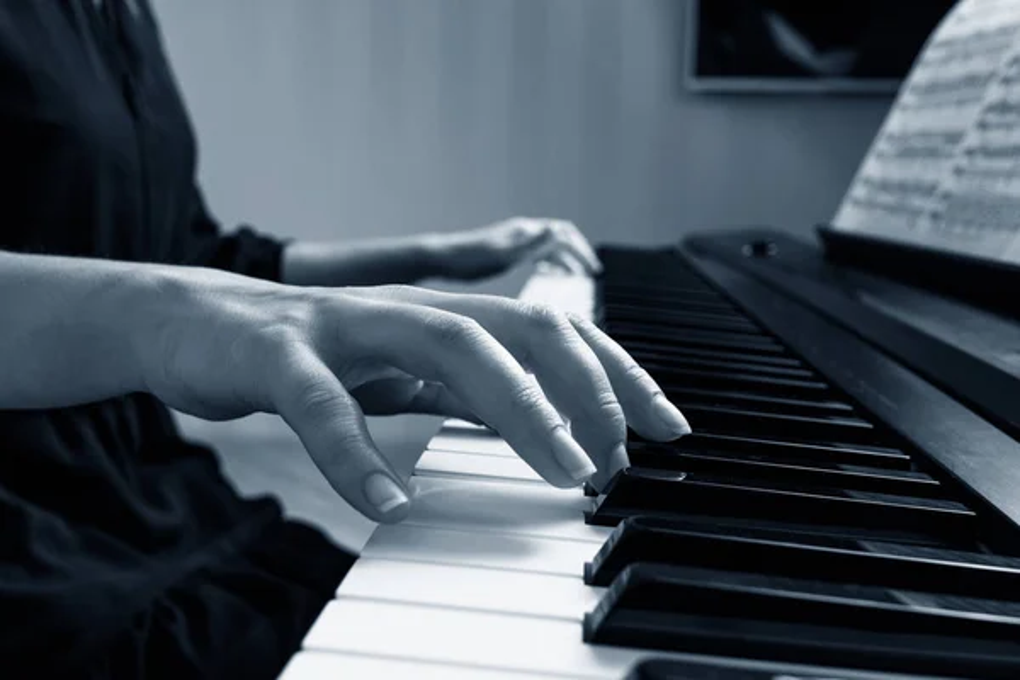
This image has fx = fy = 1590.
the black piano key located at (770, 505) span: 8.6 cm
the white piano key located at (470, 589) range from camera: 32.4 cm
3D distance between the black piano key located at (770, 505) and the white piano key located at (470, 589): 8.1 cm
